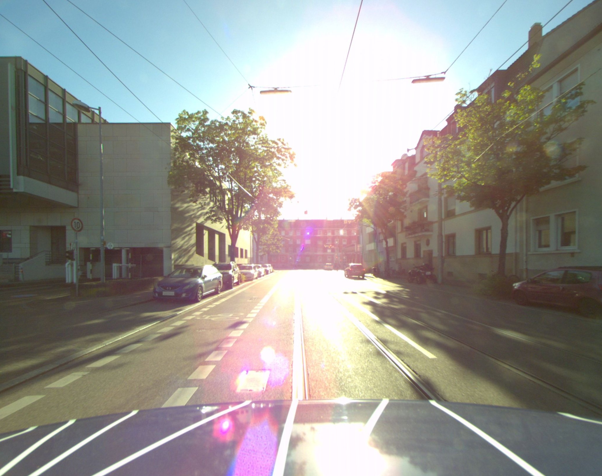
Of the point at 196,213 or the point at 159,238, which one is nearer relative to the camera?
the point at 159,238

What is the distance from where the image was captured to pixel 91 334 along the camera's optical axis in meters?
6.09

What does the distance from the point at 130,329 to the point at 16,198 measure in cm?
2144

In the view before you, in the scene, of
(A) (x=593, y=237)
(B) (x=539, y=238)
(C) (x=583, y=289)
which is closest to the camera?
(C) (x=583, y=289)

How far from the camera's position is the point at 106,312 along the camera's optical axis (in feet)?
27.9

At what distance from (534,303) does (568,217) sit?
5.76m

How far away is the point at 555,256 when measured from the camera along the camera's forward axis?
41.6 ft

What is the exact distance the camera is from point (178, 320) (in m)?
8.10

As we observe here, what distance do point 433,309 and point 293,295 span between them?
657 cm

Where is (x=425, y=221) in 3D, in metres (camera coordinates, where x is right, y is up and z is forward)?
(10.91, 1.36, 24.07)

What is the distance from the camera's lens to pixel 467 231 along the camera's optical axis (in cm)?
1934

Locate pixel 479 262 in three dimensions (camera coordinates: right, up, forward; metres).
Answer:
(11.77, -1.72, 17.76)

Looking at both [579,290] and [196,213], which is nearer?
[579,290]

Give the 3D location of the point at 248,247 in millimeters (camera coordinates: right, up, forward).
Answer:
(-9914, -2035, 49707)

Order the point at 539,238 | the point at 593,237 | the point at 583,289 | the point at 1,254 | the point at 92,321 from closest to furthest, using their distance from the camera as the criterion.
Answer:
the point at 92,321, the point at 583,289, the point at 593,237, the point at 539,238, the point at 1,254

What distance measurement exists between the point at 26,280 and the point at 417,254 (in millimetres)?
31224

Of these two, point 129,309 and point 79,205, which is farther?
point 79,205

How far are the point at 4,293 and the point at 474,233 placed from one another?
2698 cm

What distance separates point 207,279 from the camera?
1170cm

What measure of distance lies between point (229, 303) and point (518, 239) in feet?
51.2

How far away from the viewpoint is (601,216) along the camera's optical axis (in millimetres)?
10957

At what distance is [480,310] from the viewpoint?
9.20 meters

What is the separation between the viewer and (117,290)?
11.3 metres
